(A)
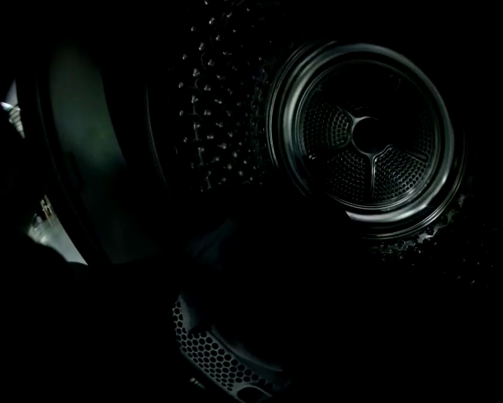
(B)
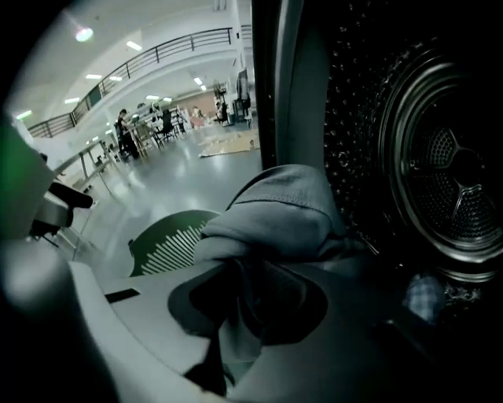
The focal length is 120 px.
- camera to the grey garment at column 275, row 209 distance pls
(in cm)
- Approx. 10 cm
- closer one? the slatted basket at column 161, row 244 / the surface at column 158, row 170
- The slatted basket at column 161, row 244
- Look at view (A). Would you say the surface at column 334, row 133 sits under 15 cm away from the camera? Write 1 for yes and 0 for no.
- 0
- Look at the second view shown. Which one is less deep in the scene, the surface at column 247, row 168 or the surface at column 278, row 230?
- The surface at column 278, row 230
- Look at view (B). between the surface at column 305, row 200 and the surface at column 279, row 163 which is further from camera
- The surface at column 279, row 163
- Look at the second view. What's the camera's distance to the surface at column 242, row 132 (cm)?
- Approx. 217 cm
